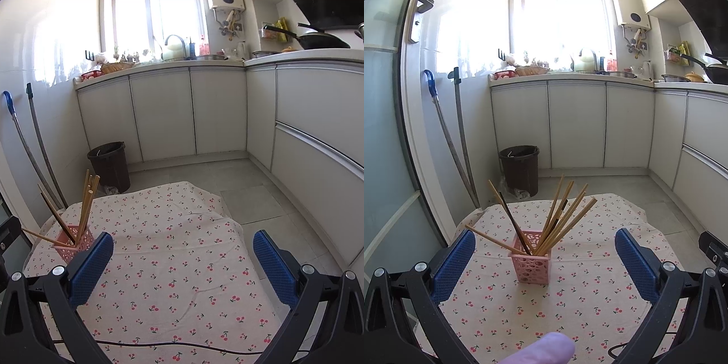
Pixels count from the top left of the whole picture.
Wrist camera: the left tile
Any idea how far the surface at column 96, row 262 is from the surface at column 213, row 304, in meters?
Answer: Best guess: 0.270 meters.
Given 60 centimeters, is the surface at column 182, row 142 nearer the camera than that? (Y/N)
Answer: N
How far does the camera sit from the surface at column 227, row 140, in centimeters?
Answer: That's 126.8 centimeters.
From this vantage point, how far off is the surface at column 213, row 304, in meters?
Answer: Roughly 0.257 meters.
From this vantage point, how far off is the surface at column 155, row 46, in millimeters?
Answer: Maybe 1337 millimeters.
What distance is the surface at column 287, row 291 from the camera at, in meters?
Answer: Estimated at 0.060 meters.
